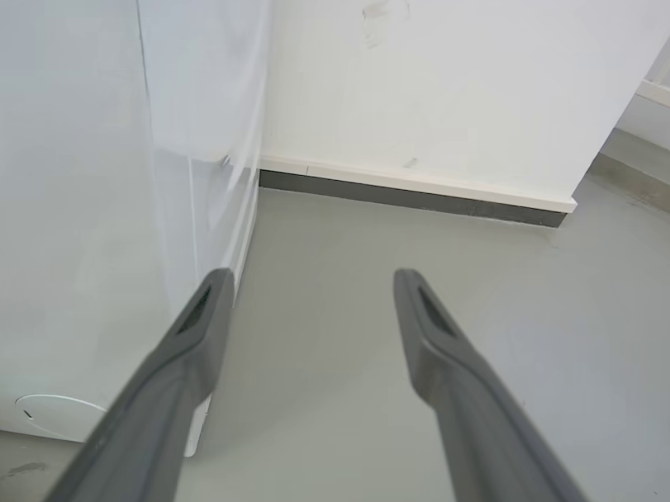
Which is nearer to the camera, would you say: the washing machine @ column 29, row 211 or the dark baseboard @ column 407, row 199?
the washing machine
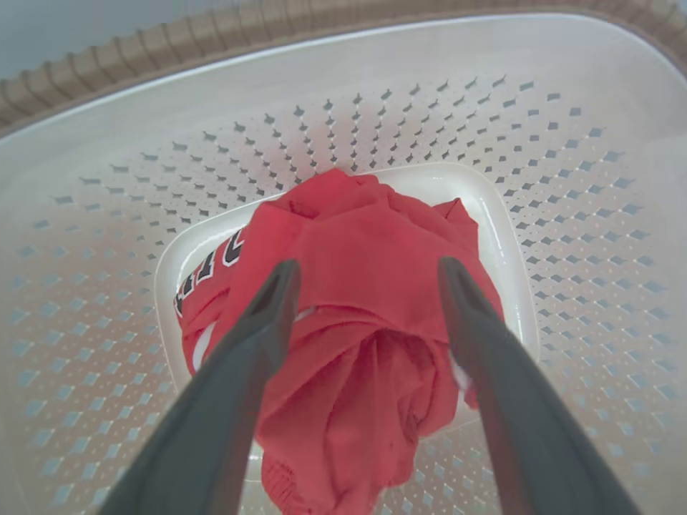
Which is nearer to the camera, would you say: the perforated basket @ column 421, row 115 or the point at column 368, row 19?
the point at column 368, row 19
